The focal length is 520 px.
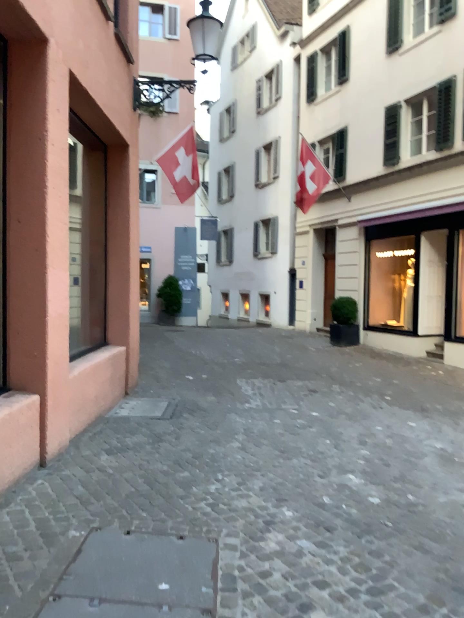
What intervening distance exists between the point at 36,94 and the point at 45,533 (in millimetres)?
3016

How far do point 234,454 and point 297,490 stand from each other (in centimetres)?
82

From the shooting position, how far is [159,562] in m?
2.54

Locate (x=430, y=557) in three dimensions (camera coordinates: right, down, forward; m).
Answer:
(1.09, 1.40, 2.83)

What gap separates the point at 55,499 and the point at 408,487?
8.34ft

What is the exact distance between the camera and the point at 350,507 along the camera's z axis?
11.3 feet

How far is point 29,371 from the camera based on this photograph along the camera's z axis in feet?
12.7

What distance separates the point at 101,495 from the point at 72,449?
97cm

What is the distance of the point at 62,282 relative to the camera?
4.20 meters

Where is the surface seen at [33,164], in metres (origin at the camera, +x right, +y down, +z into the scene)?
(-1.47, -1.03, 3.85)

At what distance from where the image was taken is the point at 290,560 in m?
2.67

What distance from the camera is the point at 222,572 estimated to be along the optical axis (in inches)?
98.3

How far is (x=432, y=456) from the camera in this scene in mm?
4742

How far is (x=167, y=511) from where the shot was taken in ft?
10.3

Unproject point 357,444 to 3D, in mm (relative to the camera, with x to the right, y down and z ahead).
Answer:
(1192, 1338, 4859)

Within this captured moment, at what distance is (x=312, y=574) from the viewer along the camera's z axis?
255 centimetres
